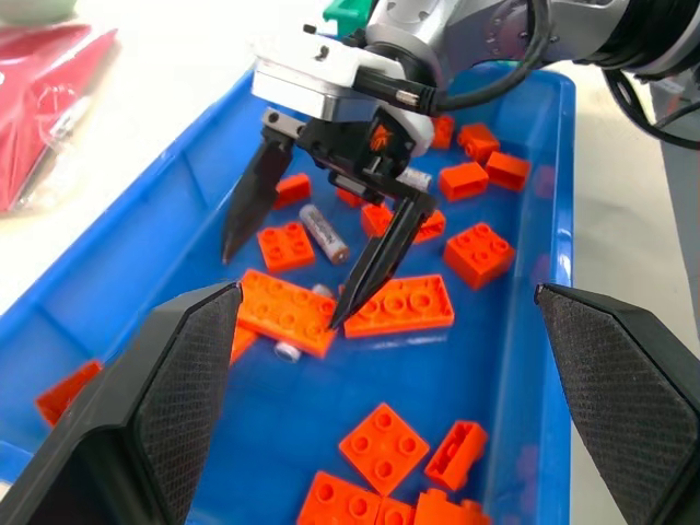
Query: What is the distance between the camera and the spot at [644, 346] (centimeters)? No need to be exact.
Result: 7 cm
Query: How far off is the spot at [96, 187] from the spot at [650, 30] (centimeters)? No need to be exact.
Result: 36 cm
Query: Which object, the small square brick at [287, 245] or the spot at [496, 187], has more distance to the camera? If it isn't there, say "absent".
Result: the spot at [496, 187]
